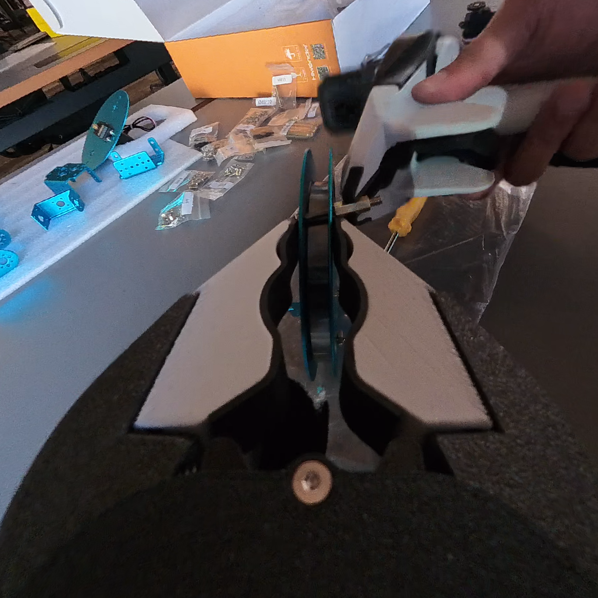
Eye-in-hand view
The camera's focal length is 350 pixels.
**Question:** Distance of point (x=323, y=380) from the lens?
[A] 0.221 m
[B] 0.373 m
**Answer:** [A] 0.221 m

**Question:** What's the depth of point (x=508, y=297) in this frame?
[A] 0.112 m
[B] 0.212 m
**Answer:** [B] 0.212 m

**Question:** what is distance of point (x=596, y=199) to the camera
[A] 0.105 m
[B] 0.505 m
[C] 0.048 m
[D] 0.230 m
**Answer:** [D] 0.230 m

**Question:** How far does point (x=561, y=57) lie from the point of view of this shot?
[A] 0.078 m
[B] 0.300 m
[C] 0.153 m
[D] 0.040 m
**Answer:** [C] 0.153 m

**Question:** From where this photo was taken, how far away is point (x=202, y=25)?
[A] 0.942 m
[B] 0.292 m
[C] 0.163 m
[D] 0.524 m
**Answer:** [D] 0.524 m

